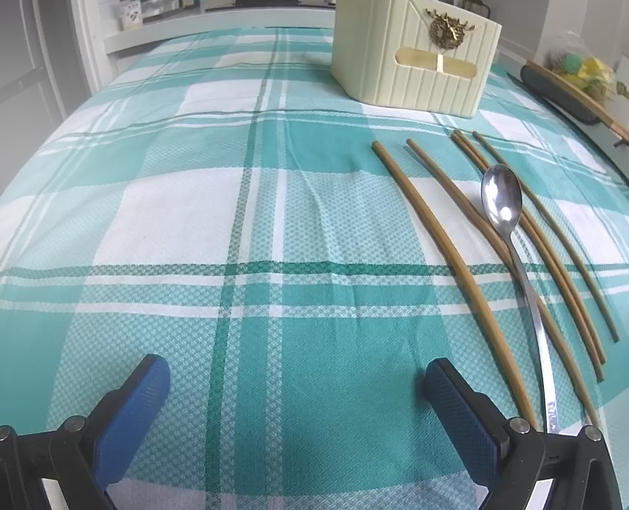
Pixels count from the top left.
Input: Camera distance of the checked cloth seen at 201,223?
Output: 15.3 cm.
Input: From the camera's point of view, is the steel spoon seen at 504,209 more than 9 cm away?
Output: Yes.
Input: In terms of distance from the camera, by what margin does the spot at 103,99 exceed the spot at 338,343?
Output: 17.1 cm.
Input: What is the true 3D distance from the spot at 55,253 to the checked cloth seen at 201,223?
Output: 9.7 cm.
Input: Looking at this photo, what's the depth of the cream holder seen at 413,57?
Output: 23.3 cm.
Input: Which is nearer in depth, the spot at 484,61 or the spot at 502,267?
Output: The spot at 502,267.
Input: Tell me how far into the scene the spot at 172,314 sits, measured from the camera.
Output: 11.8 cm.
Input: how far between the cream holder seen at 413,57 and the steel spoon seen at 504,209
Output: 17.6 cm.
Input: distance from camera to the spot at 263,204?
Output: 16.5 cm.
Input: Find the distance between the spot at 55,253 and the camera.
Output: 13.2 cm.
